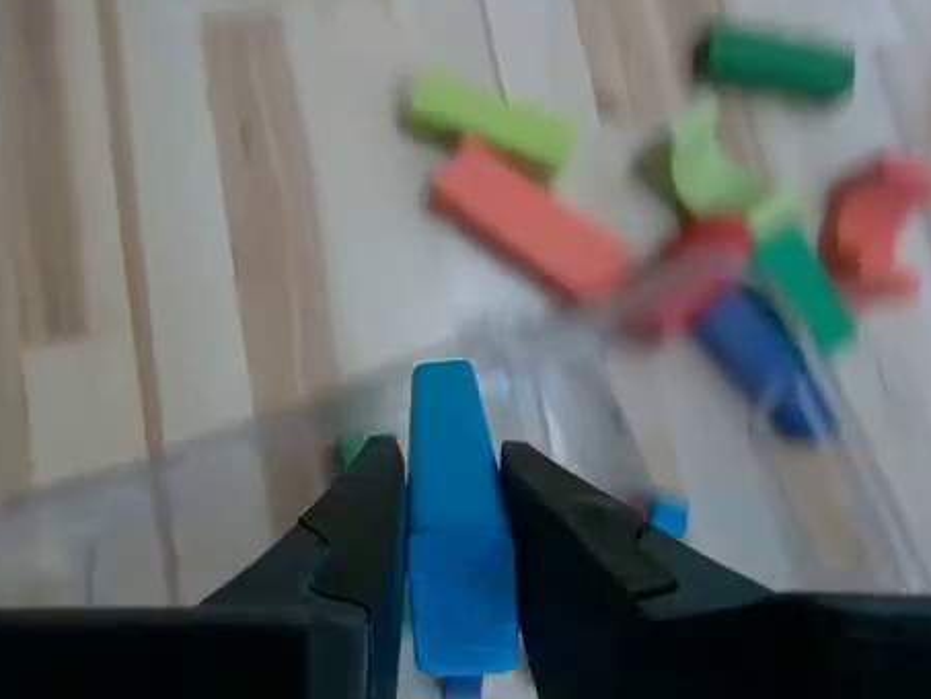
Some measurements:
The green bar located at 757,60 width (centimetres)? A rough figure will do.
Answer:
Around 3 centimetres, I'd say.
